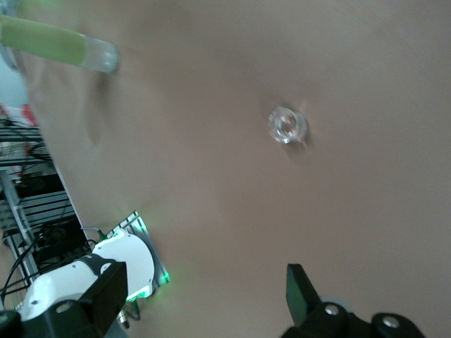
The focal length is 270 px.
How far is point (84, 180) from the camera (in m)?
0.809
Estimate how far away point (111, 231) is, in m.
0.766
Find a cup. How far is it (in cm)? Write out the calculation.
Position in the image: (287, 125)
Endpoints: (268, 120), (306, 133)
Size in pixels = sqrt((306 - 268)**2 + (133 - 120)**2) = 40 px
Real size ~ 7.2 cm
Depth = focal length * real size / size in pixels = 270 * 7.2 / 40 = 48.6 cm
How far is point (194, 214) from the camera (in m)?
0.597
